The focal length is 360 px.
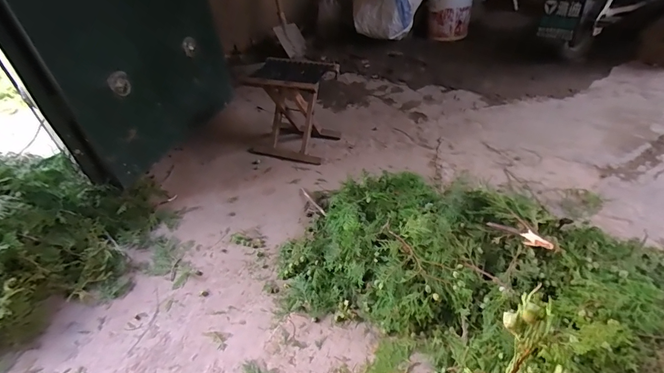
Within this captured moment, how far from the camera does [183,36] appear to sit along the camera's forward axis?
4.302 ft

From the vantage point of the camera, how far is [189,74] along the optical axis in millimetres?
1385

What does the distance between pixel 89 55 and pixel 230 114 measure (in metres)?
0.645

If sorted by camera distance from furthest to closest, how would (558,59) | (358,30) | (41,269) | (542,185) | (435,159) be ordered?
(358,30)
(558,59)
(435,159)
(542,185)
(41,269)

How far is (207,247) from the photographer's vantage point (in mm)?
1140

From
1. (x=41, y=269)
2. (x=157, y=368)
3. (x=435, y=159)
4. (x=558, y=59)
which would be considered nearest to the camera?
(x=157, y=368)

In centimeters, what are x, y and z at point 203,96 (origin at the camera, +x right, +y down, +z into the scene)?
(-53.4, -37.1, 148.9)

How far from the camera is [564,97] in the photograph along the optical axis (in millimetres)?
1620

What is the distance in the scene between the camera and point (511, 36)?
2.176 metres

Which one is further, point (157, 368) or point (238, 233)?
point (238, 233)

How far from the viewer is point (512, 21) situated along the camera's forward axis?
7.754ft

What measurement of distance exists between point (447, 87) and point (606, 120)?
0.680m

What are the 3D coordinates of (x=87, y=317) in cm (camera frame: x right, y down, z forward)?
(-66.2, 35.5, 97.2)

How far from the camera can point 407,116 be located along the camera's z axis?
64.92 inches

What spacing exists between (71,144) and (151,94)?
0.959 ft

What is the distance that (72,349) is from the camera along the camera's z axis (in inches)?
35.88

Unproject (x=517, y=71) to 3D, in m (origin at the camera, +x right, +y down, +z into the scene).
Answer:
(0.958, -0.593, 1.845)

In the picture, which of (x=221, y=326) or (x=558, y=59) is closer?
(x=221, y=326)

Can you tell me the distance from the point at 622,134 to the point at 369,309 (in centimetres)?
123.2

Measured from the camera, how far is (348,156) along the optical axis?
4.741 feet

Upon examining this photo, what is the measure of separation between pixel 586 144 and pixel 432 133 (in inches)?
22.12

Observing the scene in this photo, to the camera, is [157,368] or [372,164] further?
[372,164]

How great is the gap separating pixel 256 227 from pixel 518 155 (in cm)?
98.5
